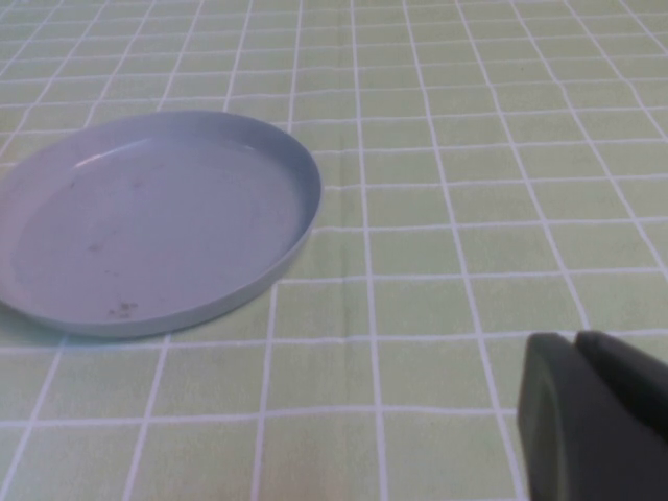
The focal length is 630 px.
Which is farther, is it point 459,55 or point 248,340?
point 459,55

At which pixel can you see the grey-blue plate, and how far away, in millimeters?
(158,223), 369 millimeters

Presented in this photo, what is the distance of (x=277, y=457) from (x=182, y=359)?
70 millimetres

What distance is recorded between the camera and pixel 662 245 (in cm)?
34.5

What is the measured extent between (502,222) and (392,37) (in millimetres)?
265

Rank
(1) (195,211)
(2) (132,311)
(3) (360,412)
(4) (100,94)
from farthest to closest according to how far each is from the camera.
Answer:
(4) (100,94), (1) (195,211), (2) (132,311), (3) (360,412)

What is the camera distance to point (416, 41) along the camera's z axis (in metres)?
0.548

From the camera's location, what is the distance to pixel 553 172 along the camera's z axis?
39.8cm

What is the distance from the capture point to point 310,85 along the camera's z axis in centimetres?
49.6

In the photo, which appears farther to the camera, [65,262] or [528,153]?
[528,153]

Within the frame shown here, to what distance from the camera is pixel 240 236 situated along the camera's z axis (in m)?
0.358

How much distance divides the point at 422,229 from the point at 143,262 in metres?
0.156

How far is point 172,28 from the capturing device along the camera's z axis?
58.6 centimetres

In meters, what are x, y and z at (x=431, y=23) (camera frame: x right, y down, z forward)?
(0.090, -0.217, 0.575)

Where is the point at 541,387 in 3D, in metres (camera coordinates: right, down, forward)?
(0.035, 0.021, 0.106)

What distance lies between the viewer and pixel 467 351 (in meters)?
0.295

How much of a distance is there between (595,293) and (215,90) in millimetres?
321

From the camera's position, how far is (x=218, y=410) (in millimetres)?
274
